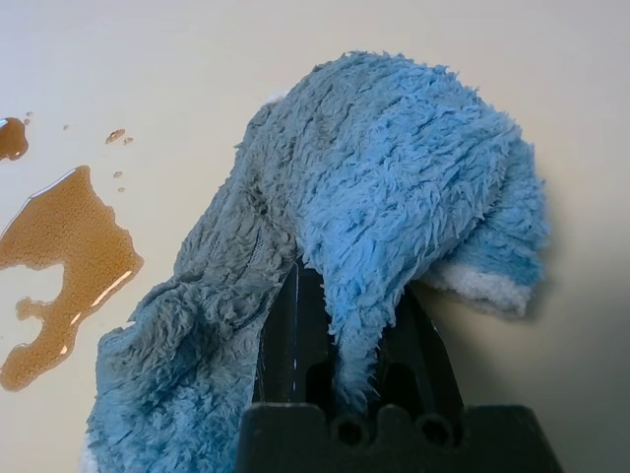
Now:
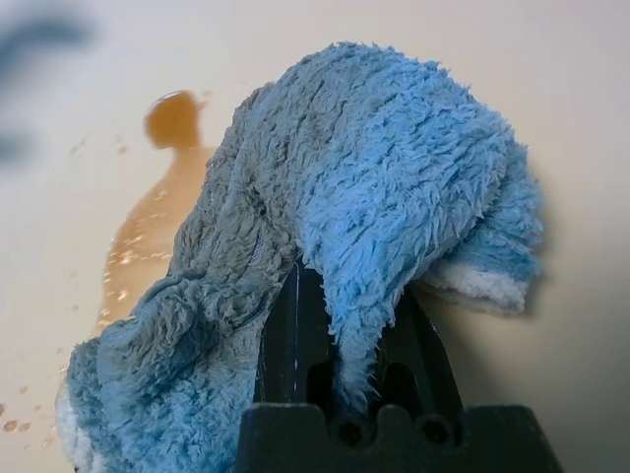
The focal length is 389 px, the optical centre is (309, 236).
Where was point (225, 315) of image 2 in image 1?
moved
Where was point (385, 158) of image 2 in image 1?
moved
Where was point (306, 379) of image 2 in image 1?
on the gripper
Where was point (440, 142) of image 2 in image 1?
moved
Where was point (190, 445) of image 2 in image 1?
moved
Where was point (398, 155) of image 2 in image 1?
moved
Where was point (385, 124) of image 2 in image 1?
moved
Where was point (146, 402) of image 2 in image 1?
moved
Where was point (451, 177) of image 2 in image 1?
moved
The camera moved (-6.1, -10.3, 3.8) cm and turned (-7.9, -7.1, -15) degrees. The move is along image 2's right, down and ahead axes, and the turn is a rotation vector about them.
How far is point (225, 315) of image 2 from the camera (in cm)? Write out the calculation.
Same point in image 1: it moved, so can't triangulate
Estimated depth ≈ 11.0 cm
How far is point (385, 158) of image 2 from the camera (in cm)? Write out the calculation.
Same point in image 1: it moved, so can't triangulate
Estimated depth ≈ 9.0 cm
